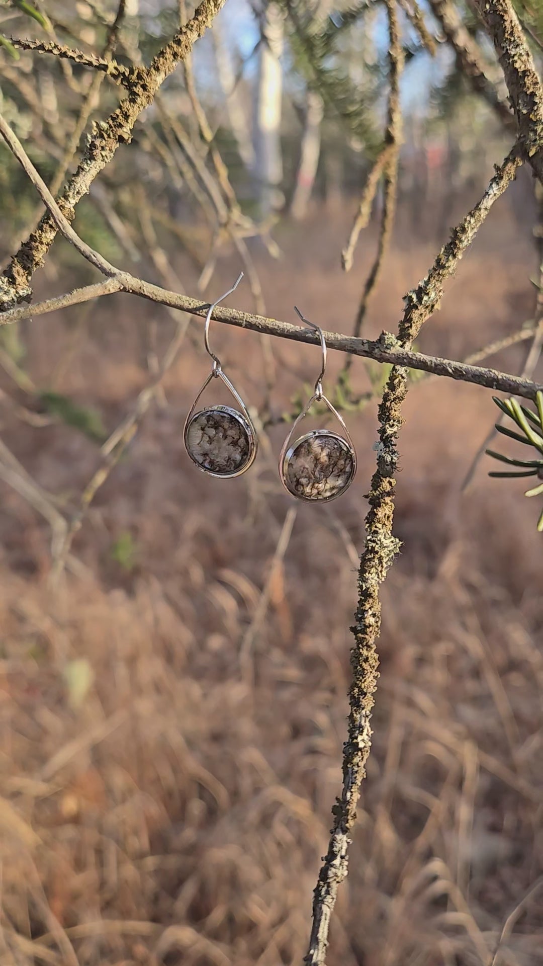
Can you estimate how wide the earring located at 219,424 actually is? About 0.6 inches.
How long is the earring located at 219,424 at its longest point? About 1.7 inches.
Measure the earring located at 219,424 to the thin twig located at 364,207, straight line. About 2.2 inches.
